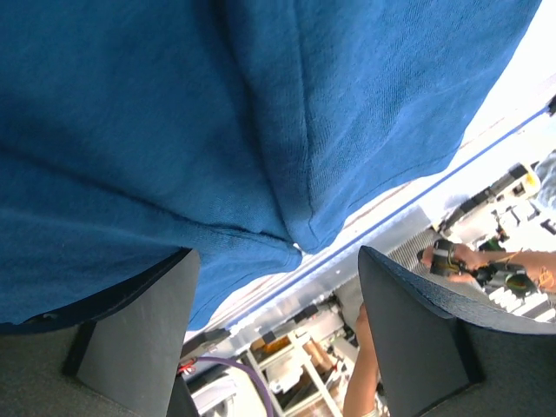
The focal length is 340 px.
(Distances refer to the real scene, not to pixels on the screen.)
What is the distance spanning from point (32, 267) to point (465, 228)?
1.048 metres

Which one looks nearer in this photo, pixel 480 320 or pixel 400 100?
pixel 480 320

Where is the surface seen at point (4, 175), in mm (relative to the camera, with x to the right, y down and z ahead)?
(-61, -9, 75)

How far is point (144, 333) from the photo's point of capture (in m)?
0.093

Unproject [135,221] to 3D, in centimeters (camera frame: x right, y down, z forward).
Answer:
(-4.5, 0.2, 10.5)

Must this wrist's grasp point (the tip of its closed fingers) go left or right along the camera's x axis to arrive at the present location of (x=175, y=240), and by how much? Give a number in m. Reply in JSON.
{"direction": "left", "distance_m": 0.035}

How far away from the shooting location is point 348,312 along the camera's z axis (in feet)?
3.392

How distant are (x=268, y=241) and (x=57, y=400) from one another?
0.111 metres

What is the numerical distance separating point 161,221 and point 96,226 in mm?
21

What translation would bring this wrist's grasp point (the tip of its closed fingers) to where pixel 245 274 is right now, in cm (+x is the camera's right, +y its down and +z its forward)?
(-1.9, 1.8, 5.3)

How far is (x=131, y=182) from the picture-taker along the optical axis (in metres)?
0.097

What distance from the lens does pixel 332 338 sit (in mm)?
1060

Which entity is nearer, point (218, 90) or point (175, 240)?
point (218, 90)

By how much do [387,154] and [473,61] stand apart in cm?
5.3

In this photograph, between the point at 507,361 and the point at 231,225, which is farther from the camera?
the point at 231,225

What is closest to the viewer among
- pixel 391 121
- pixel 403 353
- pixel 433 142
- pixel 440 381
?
pixel 440 381

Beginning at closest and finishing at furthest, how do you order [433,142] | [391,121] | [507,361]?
[507,361] → [391,121] → [433,142]

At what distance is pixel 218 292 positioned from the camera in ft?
0.686

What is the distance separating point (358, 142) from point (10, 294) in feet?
0.403

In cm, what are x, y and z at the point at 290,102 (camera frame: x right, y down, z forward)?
(0.3, -2.9, 9.0)

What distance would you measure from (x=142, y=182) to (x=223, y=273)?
0.307 feet

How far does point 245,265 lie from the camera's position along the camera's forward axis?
18.4cm

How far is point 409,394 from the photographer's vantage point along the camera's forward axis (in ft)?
0.302

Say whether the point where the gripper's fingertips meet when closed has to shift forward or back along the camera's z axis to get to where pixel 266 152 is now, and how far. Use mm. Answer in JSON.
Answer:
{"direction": "back", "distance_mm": 38}

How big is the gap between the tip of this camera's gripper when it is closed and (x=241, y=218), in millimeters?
23

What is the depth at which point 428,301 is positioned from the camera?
8.5 cm

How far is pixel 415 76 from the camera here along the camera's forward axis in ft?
0.369
